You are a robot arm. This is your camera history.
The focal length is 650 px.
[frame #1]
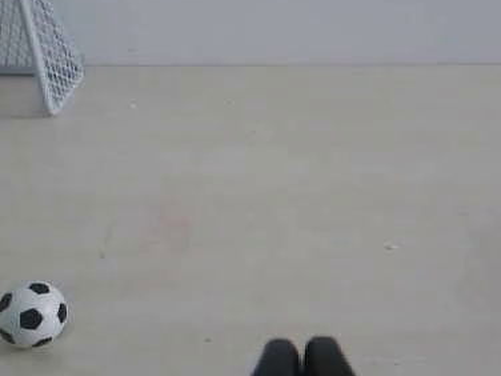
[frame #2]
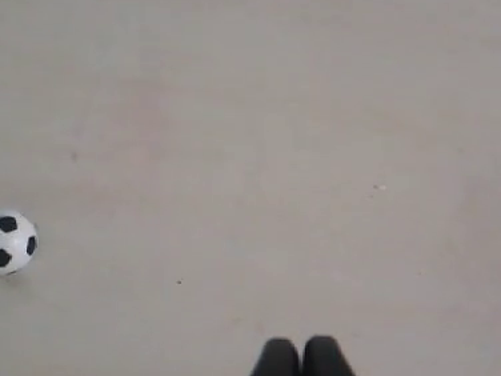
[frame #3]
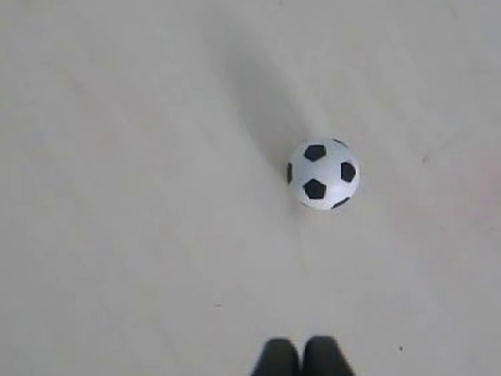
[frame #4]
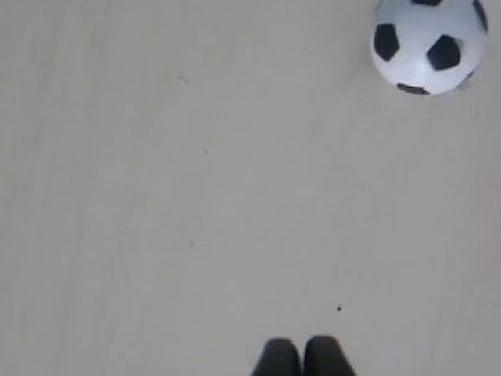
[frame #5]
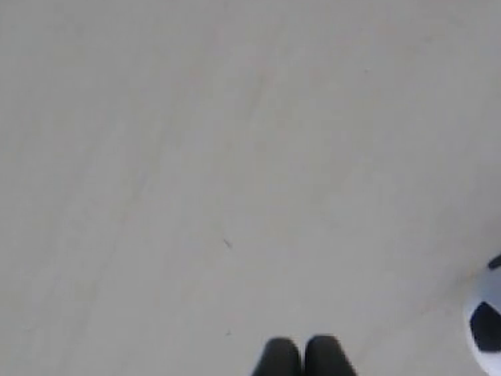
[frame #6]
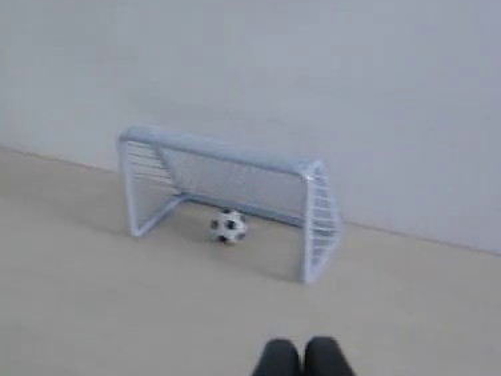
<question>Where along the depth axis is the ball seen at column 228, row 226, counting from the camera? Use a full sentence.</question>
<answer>The camera is separated from the ball seen at column 228, row 226 by 688 mm.</answer>
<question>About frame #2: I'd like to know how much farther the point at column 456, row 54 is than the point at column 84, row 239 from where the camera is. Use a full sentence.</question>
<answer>The depth of the point at column 456, row 54 minus the depth of the point at column 84, row 239 comes out to 85 mm.</answer>
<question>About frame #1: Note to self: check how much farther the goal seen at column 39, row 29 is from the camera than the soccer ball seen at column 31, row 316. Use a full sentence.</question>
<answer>Subtracting the depth of the soccer ball seen at column 31, row 316 from that of the goal seen at column 39, row 29 gives 231 mm.</answer>
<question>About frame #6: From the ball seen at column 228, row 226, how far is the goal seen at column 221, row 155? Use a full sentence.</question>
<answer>The distance from the ball seen at column 228, row 226 to the goal seen at column 221, row 155 is 112 mm.</answer>
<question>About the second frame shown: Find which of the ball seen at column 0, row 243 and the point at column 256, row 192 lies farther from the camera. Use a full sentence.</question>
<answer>Between the ball seen at column 0, row 243 and the point at column 256, row 192, the more distant from the lens is the point at column 256, row 192.</answer>
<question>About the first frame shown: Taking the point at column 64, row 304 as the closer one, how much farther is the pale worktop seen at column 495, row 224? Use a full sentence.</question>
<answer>Behind the point at column 64, row 304, at a greater camera distance, sits the pale worktop seen at column 495, row 224, by 67 mm.</answer>
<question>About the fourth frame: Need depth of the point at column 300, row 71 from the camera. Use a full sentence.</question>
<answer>The scene depth at the point at column 300, row 71 is 218 mm.</answer>
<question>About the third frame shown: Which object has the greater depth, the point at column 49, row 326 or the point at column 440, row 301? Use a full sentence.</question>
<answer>Between the point at column 49, row 326 and the point at column 440, row 301, the one lying at greater depth is the point at column 440, row 301.</answer>
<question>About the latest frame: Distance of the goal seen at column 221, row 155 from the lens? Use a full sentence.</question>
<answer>In camera coordinates, the goal seen at column 221, row 155 has a depth of 599 mm.</answer>
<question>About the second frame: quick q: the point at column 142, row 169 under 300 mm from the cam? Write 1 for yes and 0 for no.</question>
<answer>0</answer>
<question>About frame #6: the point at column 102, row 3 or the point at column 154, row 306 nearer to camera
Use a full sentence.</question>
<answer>Of the point at column 102, row 3 and the point at column 154, row 306, the shallower in depth is the point at column 154, row 306.</answer>
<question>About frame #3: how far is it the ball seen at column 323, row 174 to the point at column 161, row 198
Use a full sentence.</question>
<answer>The real-world distance between the ball seen at column 323, row 174 and the point at column 161, row 198 is approximately 77 mm.</answer>
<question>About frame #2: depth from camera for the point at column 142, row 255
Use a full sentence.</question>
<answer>The camera sees the point at column 142, row 255 at a depth of 373 mm.</answer>
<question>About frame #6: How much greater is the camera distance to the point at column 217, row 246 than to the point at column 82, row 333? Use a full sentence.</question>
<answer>Compared with the point at column 82, row 333, the point at column 217, row 246 is farther from the lens by 104 mm.</answer>
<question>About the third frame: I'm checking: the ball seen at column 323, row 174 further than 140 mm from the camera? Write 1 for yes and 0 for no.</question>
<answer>1</answer>
